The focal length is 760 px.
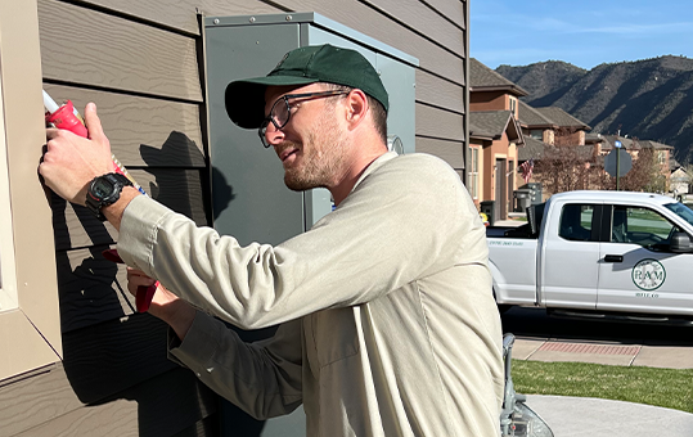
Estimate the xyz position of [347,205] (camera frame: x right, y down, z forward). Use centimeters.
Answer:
(0, -3, 177)

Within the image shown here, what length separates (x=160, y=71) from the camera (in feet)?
8.28

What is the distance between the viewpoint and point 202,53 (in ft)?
9.12

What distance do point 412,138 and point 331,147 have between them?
6.00 ft

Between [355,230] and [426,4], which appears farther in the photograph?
[426,4]

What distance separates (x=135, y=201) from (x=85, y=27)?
75cm

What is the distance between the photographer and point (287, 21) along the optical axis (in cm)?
270

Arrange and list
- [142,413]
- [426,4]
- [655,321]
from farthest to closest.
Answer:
[655,321], [426,4], [142,413]

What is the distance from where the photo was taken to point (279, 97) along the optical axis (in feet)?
6.67

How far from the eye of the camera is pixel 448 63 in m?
6.96

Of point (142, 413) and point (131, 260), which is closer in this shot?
point (131, 260)

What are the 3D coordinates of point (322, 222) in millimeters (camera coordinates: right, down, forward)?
(-55, 11, 1723)

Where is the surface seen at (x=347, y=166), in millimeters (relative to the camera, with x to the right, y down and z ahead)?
(4, -138, 2030)

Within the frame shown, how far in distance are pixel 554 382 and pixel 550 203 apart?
11.2 ft

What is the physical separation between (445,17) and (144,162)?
4.95 m

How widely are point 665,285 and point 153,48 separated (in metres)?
8.37

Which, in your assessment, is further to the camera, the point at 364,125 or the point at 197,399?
the point at 197,399

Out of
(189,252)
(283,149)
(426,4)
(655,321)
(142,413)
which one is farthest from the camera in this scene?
(655,321)

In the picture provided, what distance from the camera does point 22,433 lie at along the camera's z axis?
1.92 meters

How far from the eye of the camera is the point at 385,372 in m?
1.82

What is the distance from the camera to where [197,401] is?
2.71 meters

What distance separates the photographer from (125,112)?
7.67 ft

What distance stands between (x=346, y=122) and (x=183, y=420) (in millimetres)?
1256
